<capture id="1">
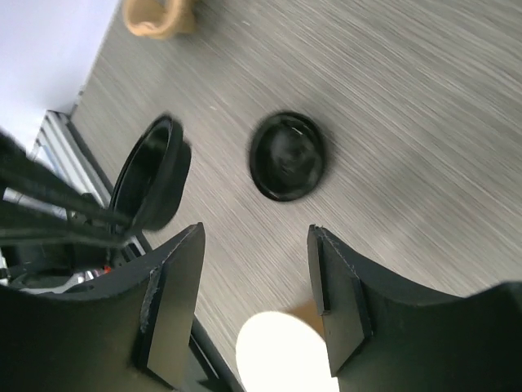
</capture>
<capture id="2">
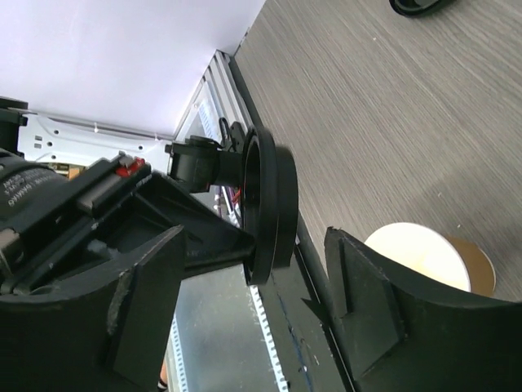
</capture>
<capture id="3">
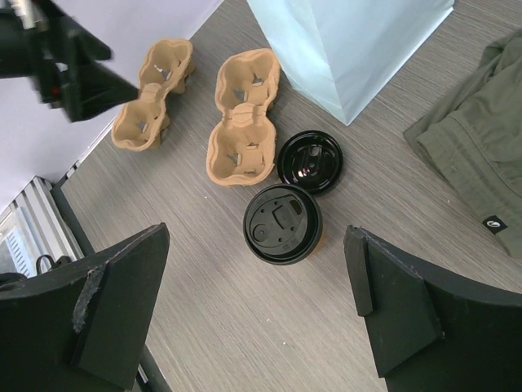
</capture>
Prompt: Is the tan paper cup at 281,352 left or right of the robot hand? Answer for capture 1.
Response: right

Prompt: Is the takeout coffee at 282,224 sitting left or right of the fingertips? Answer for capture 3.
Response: right

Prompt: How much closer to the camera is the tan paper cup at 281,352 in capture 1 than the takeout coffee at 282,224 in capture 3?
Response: 9.9 centimeters

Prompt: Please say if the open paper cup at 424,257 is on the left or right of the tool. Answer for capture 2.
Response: right

